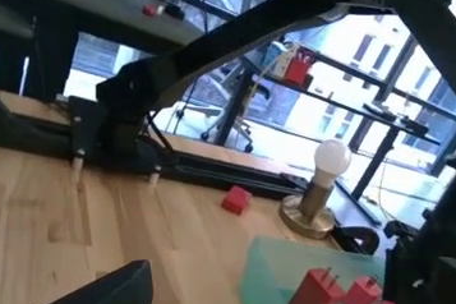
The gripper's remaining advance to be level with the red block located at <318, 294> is 31 centimetres.
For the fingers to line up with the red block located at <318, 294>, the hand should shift 5 centimetres to the right.
